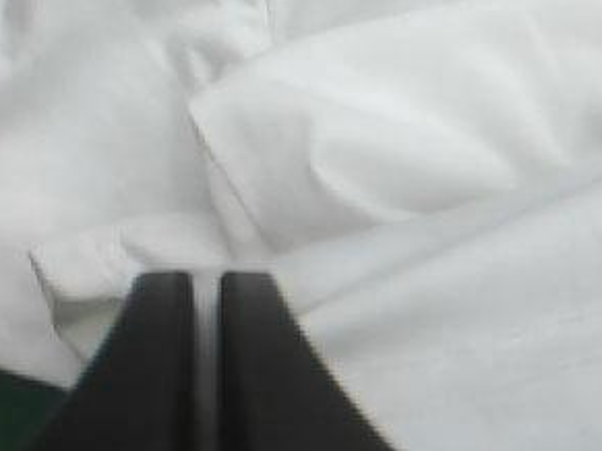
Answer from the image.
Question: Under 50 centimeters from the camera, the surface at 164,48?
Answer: yes

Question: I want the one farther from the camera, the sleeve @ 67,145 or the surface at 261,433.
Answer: sleeve @ 67,145

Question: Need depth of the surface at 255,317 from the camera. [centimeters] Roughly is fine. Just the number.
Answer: 10

